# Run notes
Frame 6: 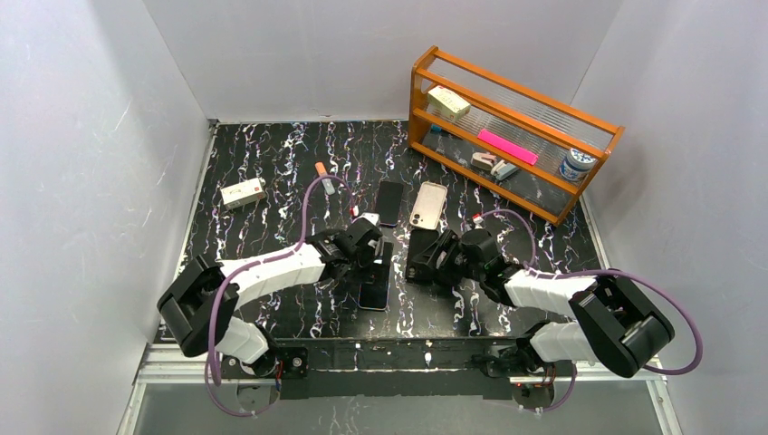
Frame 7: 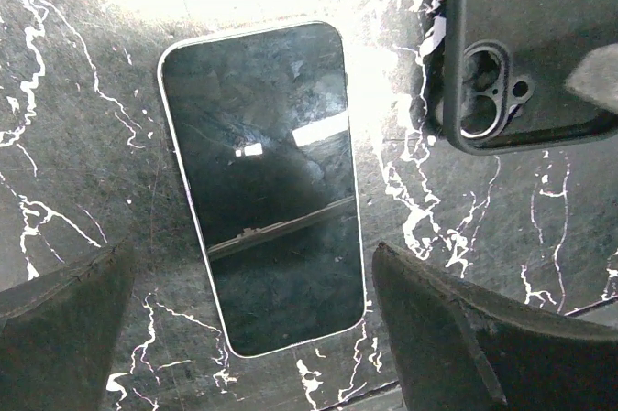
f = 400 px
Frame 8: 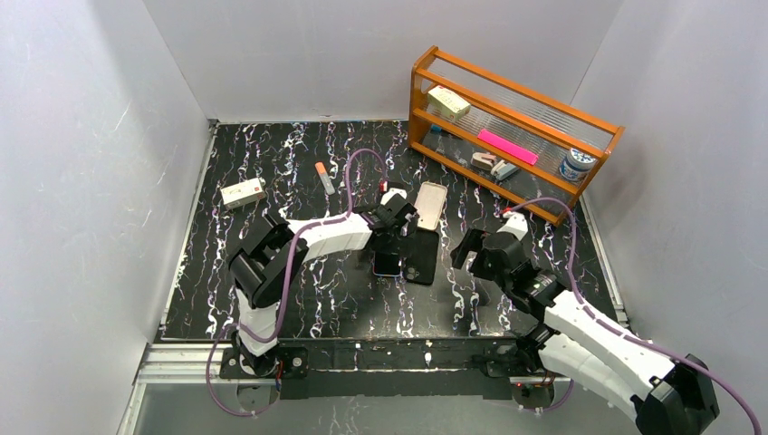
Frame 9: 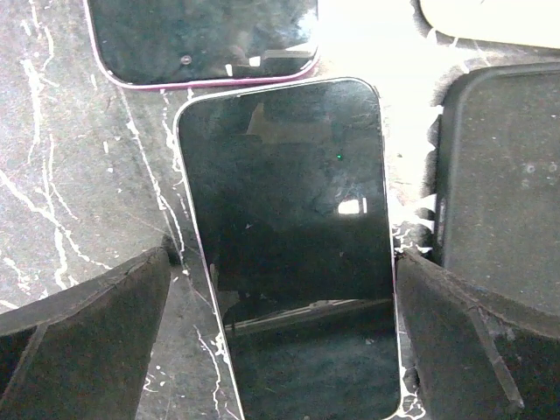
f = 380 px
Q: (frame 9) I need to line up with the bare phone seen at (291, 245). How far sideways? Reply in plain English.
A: In the left-right direction, the bare phone seen at (291, 245) is displaced from the claw by 0.4 centimetres to the right.
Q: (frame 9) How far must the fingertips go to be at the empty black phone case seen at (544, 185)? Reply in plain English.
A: Straight-line range from the fingertips to the empty black phone case seen at (544, 185): 10.4 centimetres.
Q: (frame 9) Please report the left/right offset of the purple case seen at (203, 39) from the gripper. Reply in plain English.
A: Compared with the fingertips, the purple case seen at (203, 39) sits off to the side by 2.4 centimetres to the left.
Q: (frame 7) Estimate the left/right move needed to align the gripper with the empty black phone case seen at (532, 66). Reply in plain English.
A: The side offset from the fingertips to the empty black phone case seen at (532, 66) works out to 12.0 centimetres to the right.
